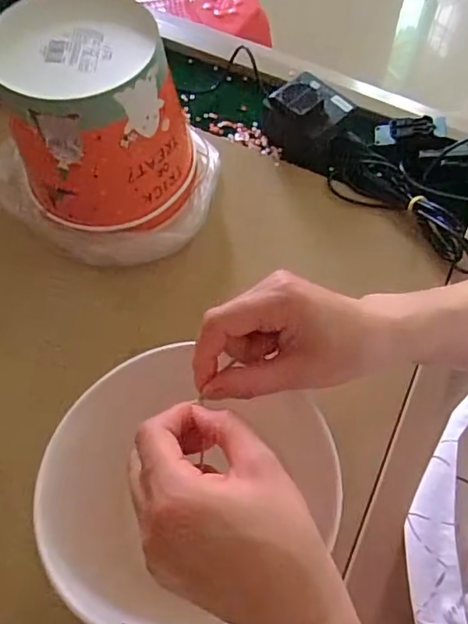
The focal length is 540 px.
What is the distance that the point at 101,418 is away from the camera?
333mm

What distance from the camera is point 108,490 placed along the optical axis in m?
0.333

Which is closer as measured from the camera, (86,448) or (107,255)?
(86,448)

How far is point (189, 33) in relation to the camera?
0.664 metres

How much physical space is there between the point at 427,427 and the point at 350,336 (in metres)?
0.221

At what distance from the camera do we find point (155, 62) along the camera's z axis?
404 millimetres

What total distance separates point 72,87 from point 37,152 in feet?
0.222

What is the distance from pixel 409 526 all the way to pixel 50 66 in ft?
1.435

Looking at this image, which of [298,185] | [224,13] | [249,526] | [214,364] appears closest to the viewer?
[249,526]

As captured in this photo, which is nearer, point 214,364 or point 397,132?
point 214,364

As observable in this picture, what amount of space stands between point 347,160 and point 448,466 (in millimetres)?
319

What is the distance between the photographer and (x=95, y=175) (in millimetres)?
437

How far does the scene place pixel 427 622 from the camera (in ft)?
1.215

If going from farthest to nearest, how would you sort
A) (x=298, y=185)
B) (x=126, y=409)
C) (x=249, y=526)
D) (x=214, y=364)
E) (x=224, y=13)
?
(x=224, y=13) → (x=298, y=185) → (x=126, y=409) → (x=214, y=364) → (x=249, y=526)

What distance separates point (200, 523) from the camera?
9.34 inches

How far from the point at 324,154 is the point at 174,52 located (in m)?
0.239

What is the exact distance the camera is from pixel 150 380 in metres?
0.342

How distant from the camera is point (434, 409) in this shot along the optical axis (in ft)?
1.574

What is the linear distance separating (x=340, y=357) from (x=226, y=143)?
14.12 inches

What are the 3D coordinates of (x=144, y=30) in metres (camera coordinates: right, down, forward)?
(-0.072, -0.230, 0.432)

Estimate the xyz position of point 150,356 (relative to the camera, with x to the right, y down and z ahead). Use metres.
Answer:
(-0.051, 0.027, 0.339)

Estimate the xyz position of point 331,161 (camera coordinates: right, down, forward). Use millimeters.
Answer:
(105, -161, 565)

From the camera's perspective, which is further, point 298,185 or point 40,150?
point 298,185
